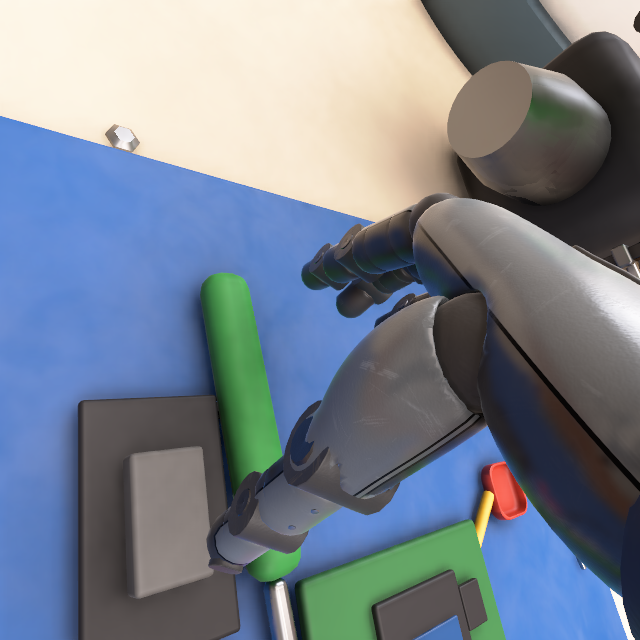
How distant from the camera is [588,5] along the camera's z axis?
63.8 centimetres

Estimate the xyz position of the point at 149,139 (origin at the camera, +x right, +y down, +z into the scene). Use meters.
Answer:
(-0.111, -0.117, 0.288)

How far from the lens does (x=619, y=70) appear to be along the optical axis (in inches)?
16.48

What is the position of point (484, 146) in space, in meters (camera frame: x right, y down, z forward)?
(0.141, -0.149, 0.380)

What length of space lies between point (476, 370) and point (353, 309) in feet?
0.447

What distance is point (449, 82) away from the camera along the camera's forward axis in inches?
26.19

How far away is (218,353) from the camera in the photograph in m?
0.217

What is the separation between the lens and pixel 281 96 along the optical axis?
0.394 meters

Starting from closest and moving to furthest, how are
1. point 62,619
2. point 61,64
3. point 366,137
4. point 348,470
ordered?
point 348,470 < point 62,619 < point 61,64 < point 366,137

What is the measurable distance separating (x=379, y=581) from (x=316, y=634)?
0.146 feet

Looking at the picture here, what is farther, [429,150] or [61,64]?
[429,150]

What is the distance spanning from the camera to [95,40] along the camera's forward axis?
0.292 m

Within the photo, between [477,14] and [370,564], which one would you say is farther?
[477,14]

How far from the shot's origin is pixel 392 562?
9.34 inches

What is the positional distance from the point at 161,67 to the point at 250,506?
319mm

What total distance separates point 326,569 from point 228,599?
5.9 cm

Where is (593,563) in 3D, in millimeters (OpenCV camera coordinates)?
(40, 35, 64)

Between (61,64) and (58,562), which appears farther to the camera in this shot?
(61,64)

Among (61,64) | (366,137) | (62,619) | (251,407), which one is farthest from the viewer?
(366,137)

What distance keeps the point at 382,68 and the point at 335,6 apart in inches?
3.51

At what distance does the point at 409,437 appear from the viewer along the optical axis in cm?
9.0

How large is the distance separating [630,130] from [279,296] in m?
0.368

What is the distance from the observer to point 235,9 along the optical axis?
40.2cm
